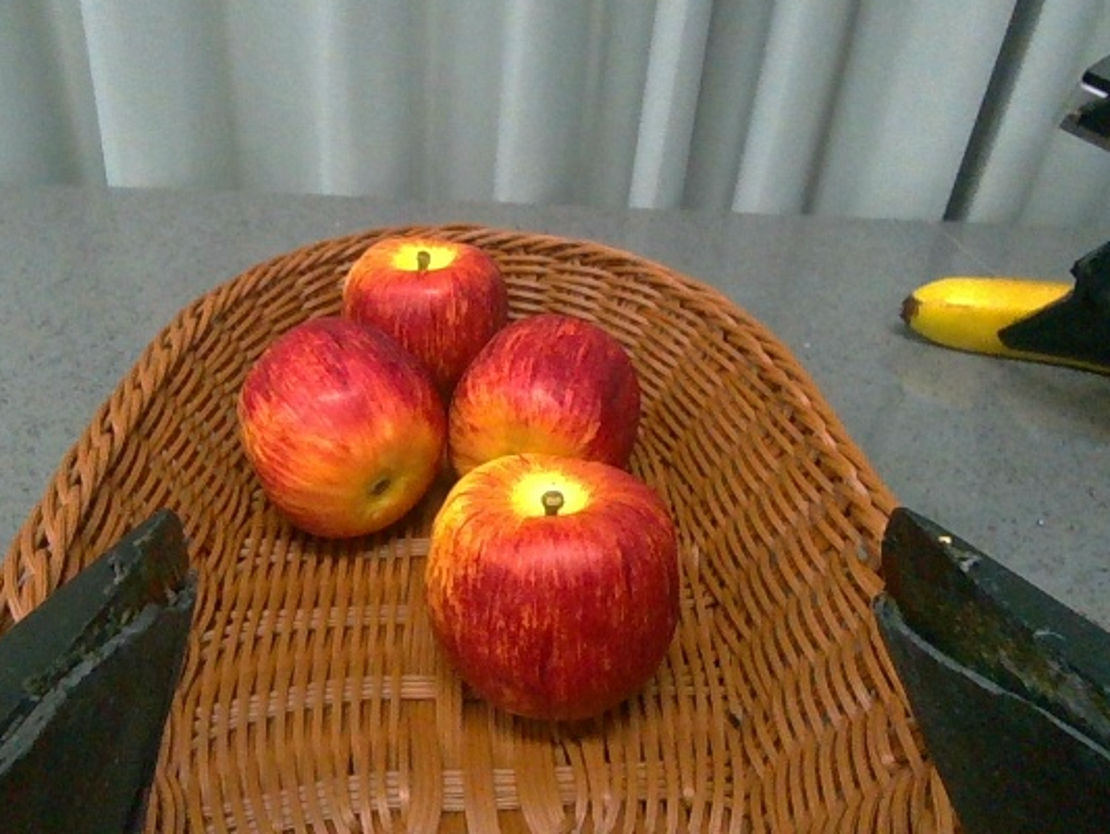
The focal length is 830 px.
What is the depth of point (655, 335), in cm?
35.6
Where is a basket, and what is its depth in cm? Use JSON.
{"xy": [319, 718], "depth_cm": 23.2}
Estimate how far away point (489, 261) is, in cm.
34.1
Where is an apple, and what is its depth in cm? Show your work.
Location: (344, 423)
Endpoints: (264, 350), (415, 502)
Apparent span = sqrt((415 - 264)^2 + (502 - 350)^2) = 214 px
Physical span: about 7.3 cm
Distance from the camera = focal length * physical span / apparent span = 830 * 7.3 / 214 = 28.3 cm
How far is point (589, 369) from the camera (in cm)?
27.3
